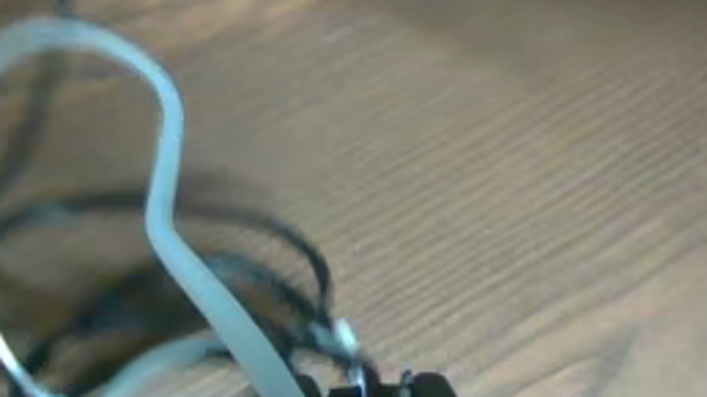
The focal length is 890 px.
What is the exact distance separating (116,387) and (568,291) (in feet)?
0.582

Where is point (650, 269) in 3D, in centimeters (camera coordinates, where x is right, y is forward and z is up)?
(12.5, 37.7, -3.0)

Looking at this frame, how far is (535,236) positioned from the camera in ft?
1.195

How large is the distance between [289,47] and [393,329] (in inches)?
4.59

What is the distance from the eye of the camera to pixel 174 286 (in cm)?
31.6

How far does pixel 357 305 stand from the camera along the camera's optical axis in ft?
1.099

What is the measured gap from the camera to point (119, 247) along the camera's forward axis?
0.314 meters

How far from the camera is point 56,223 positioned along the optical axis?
0.309 metres

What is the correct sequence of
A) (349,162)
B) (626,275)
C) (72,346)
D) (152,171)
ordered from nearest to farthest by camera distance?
1. (72,346)
2. (152,171)
3. (349,162)
4. (626,275)

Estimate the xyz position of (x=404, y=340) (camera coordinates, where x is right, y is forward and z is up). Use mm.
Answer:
(19, 337, -52)

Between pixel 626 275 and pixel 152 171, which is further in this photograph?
pixel 626 275

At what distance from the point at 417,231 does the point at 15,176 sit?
14.9cm

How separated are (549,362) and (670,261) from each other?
75 mm

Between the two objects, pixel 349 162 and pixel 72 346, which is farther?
pixel 349 162

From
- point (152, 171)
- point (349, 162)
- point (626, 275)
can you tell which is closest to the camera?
point (152, 171)

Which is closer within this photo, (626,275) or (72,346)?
(72,346)

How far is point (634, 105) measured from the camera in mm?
395

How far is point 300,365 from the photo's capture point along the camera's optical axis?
0.322 meters

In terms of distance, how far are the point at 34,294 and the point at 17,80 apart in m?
0.076

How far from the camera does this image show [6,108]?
0.313 m

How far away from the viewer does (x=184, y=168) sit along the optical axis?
1.074 feet

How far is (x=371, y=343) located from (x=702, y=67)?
0.212 m

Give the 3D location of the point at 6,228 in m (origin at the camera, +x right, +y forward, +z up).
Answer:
(-0.117, 0.304, -0.010)
